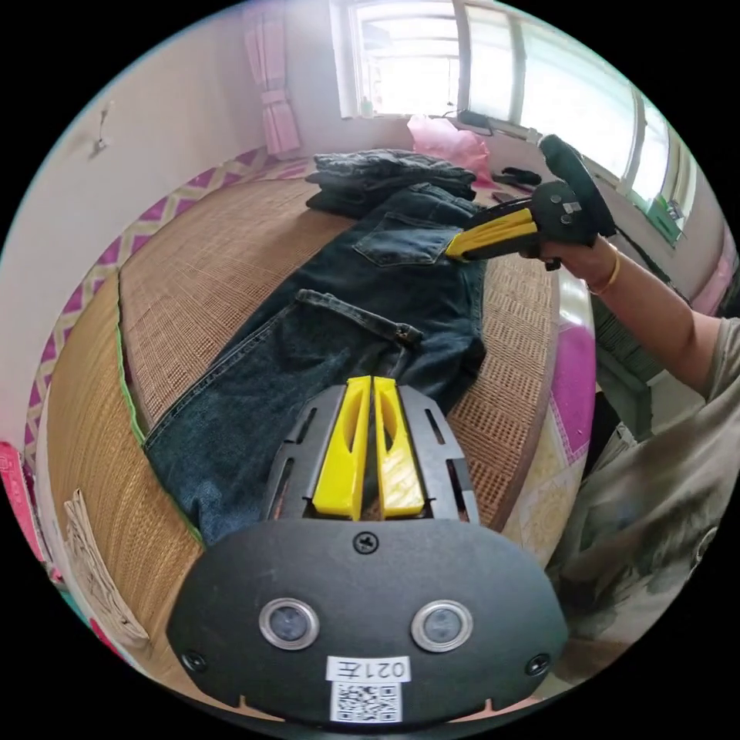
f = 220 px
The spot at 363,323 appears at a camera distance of 14.9in.
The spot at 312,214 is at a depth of 26.6in.
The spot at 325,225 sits 24.5in from the camera.
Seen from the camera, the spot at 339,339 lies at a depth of 15.1in.
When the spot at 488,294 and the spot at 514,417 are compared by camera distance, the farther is the spot at 488,294.
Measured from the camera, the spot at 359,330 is 15.1in away.
